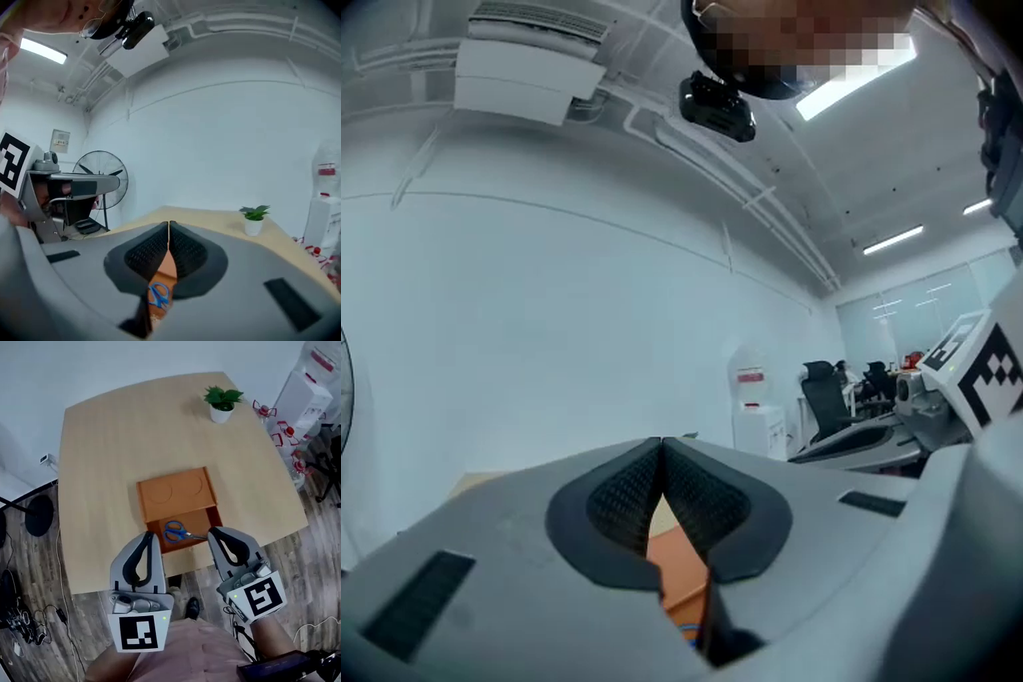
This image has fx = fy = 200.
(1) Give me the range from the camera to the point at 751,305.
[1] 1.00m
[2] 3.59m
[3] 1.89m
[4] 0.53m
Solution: 3
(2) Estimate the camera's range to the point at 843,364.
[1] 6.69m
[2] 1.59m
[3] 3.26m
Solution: 3
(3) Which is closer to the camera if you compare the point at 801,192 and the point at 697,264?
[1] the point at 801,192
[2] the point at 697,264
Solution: 2
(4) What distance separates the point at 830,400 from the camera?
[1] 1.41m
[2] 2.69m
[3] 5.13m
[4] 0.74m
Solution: 1
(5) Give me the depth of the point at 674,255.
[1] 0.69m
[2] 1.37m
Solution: 2
